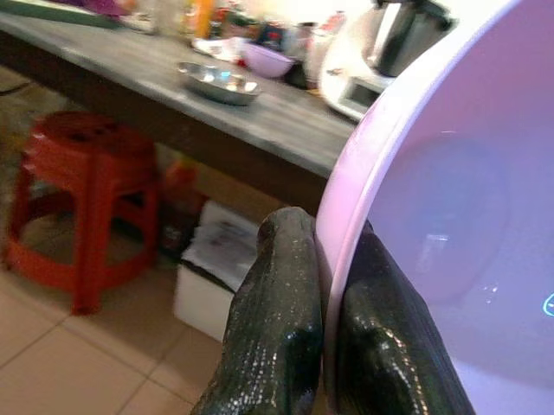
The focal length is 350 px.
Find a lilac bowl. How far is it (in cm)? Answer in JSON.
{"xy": [266, 62], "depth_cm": 95.9}
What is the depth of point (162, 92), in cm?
54.1
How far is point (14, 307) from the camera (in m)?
0.918
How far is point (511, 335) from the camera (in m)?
0.142
